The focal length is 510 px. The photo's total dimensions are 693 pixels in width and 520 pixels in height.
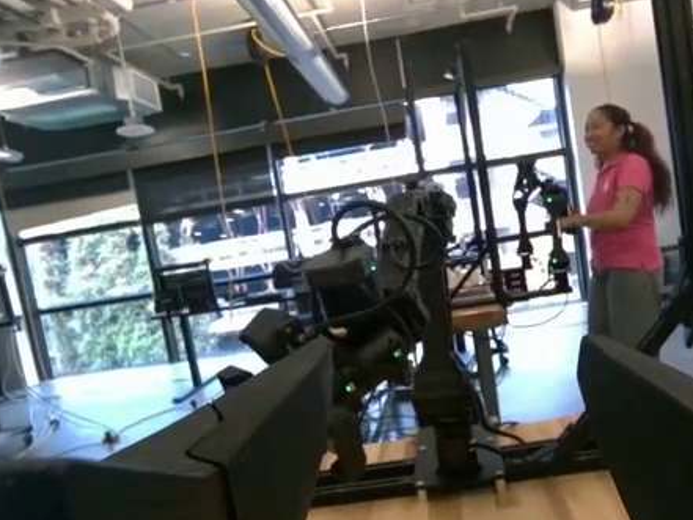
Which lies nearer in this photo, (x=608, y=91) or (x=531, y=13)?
(x=608, y=91)

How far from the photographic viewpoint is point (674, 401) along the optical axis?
6.8 cm

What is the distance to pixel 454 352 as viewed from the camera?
67.5 centimetres

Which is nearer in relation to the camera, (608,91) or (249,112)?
(608,91)

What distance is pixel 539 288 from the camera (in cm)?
217.6

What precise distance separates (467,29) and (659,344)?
417.5cm

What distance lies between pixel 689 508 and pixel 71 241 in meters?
5.006

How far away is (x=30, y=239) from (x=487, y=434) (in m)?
4.743

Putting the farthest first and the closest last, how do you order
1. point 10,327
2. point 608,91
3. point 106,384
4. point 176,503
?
point 106,384
point 10,327
point 608,91
point 176,503

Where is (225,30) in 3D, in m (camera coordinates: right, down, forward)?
(-0.920, -1.772, 4.093)

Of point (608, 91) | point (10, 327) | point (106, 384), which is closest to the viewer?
point (608, 91)

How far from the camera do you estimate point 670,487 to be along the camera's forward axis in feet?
0.226

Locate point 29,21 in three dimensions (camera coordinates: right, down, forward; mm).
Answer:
(-1961, -1488, 3441)

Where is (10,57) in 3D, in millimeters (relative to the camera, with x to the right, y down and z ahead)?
(-2186, -1328, 3629)

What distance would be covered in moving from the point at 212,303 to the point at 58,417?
1372mm

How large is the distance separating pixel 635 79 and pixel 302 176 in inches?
107.18

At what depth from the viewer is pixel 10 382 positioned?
399.6 centimetres

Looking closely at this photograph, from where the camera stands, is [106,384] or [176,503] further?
[106,384]

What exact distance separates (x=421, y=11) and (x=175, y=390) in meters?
3.547

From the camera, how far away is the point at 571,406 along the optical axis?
8.330 feet

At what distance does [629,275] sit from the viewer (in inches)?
81.74

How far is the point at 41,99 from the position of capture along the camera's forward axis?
406.7 cm

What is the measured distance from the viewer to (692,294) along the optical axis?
614 mm
